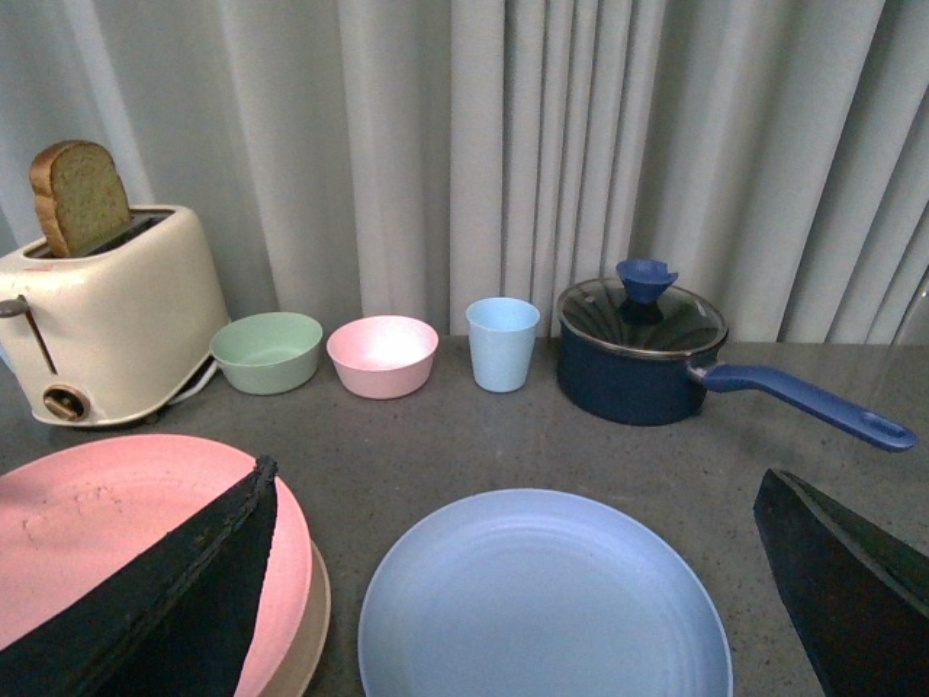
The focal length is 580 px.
**Quick one: lateral offset from the jaws to the pink plate @ column 92, row 504?**
27.0 cm to the left

**Quick one: lateral offset from the jaws to the long handle @ column 860, row 421?**
28.1 cm to the right

**Quick one: lateral offset from the jaws to the light blue plate @ column 517, row 591?**
2.7 cm to the right

**How far ahead of the fingertips is the pink plate @ column 92, row 504, measured along the gripper's pointing direction?**
about 21.8 cm

**how far till the fingertips are even with the light blue plate @ column 517, row 591**
about 18.6 cm

**From the gripper's perspective, how far above or below its aim is the light blue plate @ column 517, row 591?**
26.9 cm down

